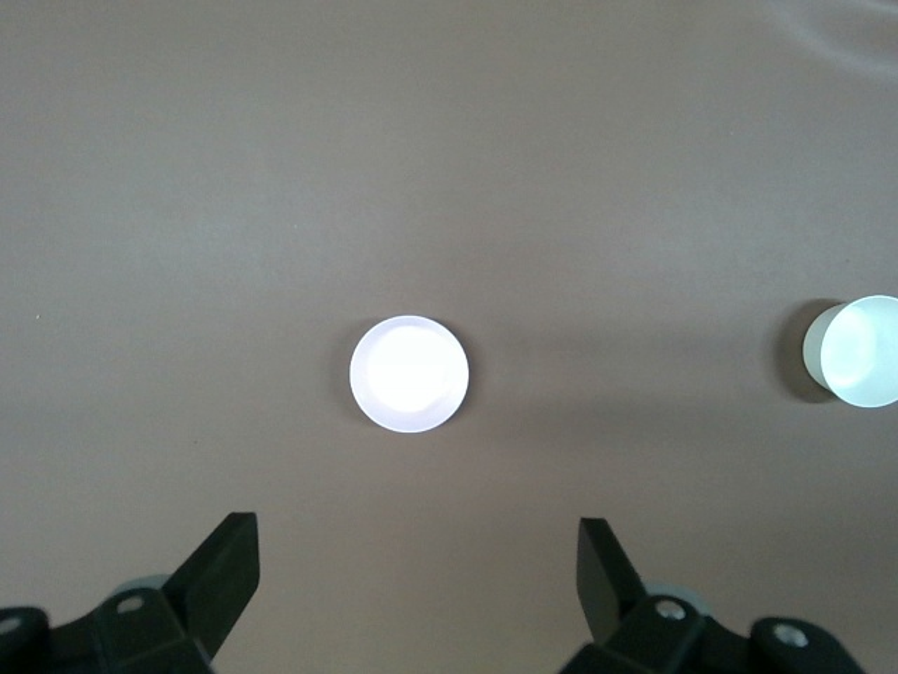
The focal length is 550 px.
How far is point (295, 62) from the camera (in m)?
0.560
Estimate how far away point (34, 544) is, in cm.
58.8
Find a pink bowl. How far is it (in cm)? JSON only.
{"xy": [409, 374], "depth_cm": 58.5}
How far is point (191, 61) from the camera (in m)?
0.555
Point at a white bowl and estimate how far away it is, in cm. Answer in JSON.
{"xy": [856, 353], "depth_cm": 58.1}
